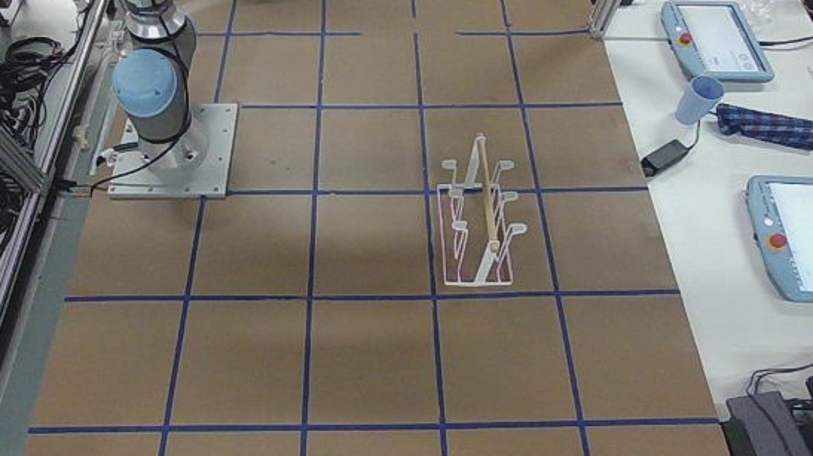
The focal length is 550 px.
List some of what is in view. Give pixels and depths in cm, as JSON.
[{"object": "white wire cup rack", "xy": [479, 242], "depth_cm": 111.8}, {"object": "black power adapter", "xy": [651, 162], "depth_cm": 127.4}]
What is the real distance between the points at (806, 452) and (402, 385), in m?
0.670
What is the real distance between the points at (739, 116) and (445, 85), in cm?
71.9
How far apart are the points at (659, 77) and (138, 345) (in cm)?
140.7
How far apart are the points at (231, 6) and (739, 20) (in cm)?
139.6
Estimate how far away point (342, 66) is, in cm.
135.9
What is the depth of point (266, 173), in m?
1.208
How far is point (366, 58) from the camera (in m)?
1.379
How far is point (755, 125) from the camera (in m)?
1.309
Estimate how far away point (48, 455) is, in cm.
92.4
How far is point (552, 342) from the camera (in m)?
1.013
